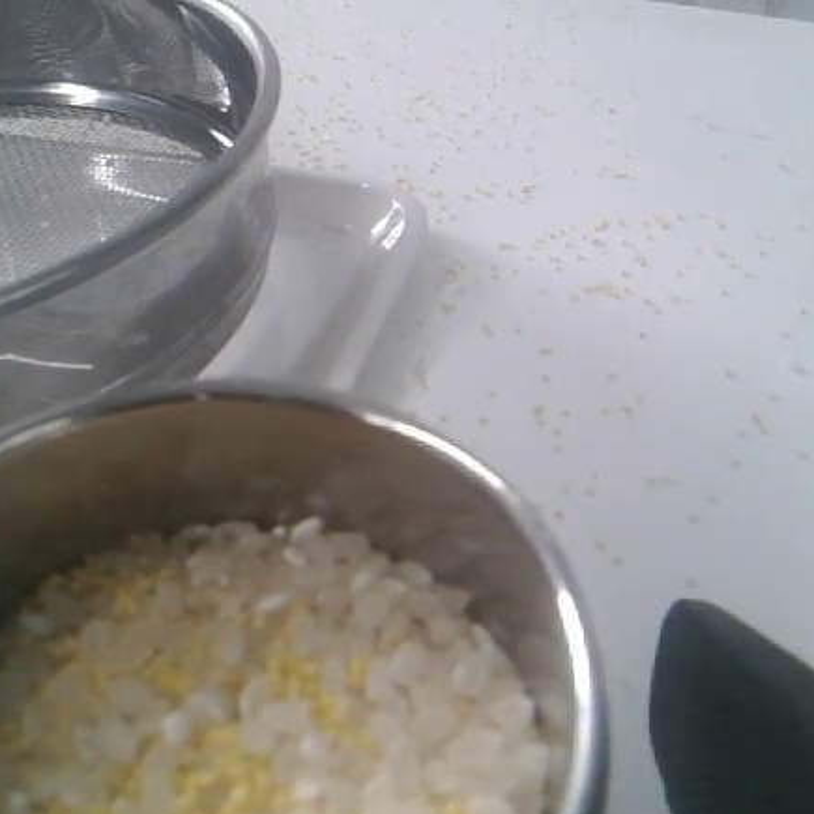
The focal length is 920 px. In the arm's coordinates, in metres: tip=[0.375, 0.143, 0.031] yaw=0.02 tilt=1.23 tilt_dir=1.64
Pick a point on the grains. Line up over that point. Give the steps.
Grains: pixel (253, 712)
Where the gripper would land: (303, 655)
Offset right in the picture ≈ -0.002 m
Offset up in the picture ≈ -0.022 m
Picture right, in the arm's axes = (cos(yaw), sin(yaw)) = (cos(0.02), sin(0.02)) = (1.000, 0.020)
Picture up, in the arm's axes = (-sin(yaw), cos(yaw)) = (-0.020, 1.000)
Move = offset right × picture right + offset up × picture up = -0.002 × (1.000, 0.020) + (-0.022) × (-0.020, 1.000) = (-0.002, -0.022) m
Goal = tip + move = (0.375, 0.143) + (-0.002, -0.022) = (0.373, 0.121) m
Distance to move = √((-0.002)² + (-0.022)²) = 0.022 m
Lined up already (within 0.02 m)? 0.022 ≥ 0.02, so no
